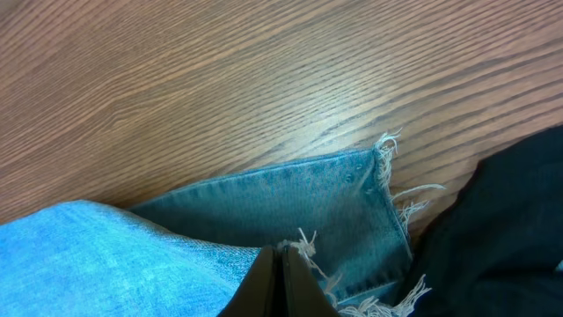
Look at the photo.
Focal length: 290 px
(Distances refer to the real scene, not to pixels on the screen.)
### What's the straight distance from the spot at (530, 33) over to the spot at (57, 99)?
They're about 427 mm apart.

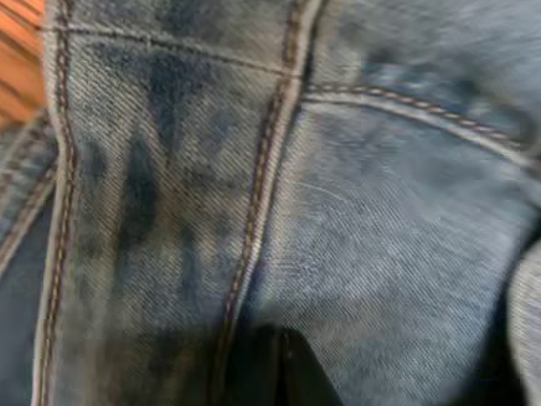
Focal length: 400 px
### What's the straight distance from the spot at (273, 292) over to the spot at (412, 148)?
They're about 56 mm apart.

